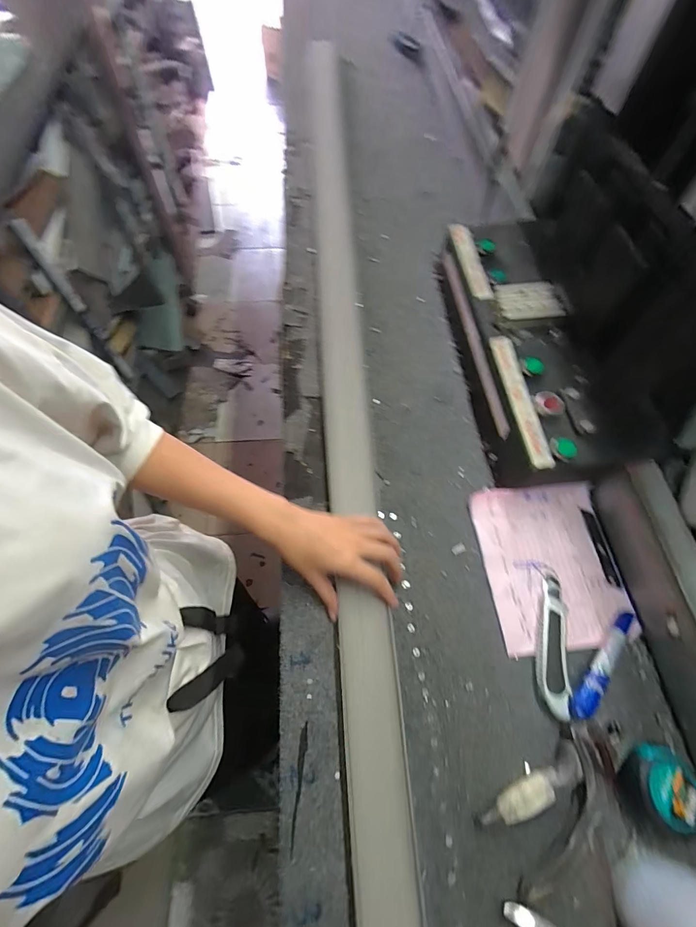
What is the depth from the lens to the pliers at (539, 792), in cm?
36.2
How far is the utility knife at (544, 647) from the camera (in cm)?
42.7
